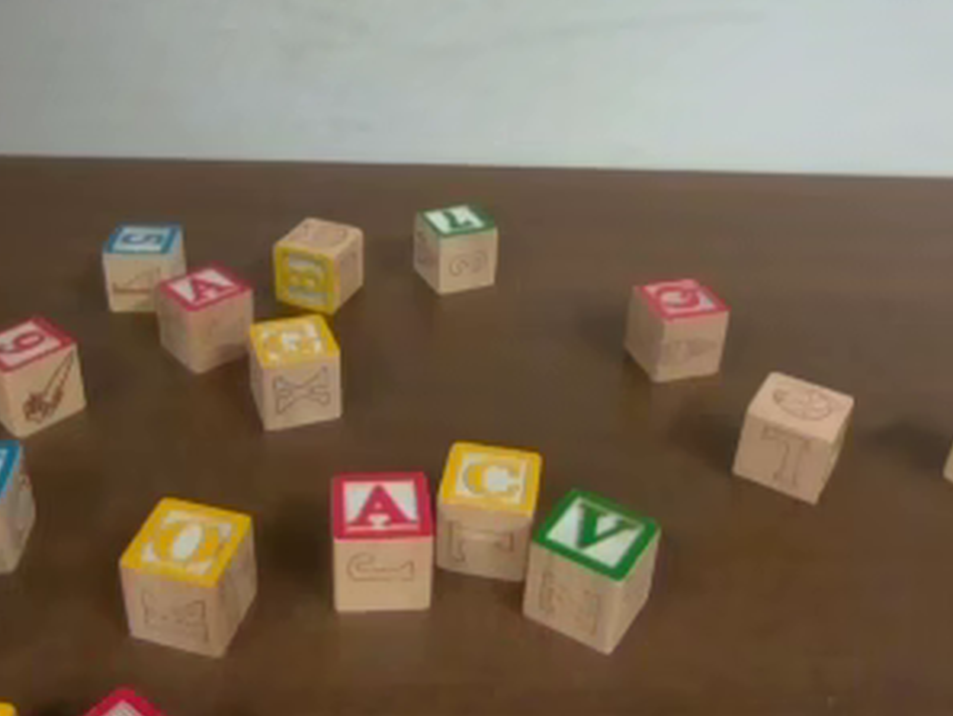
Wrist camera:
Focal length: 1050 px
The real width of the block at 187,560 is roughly forty-one millimetres.
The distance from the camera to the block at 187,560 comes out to two hundred ninety-nine millimetres.
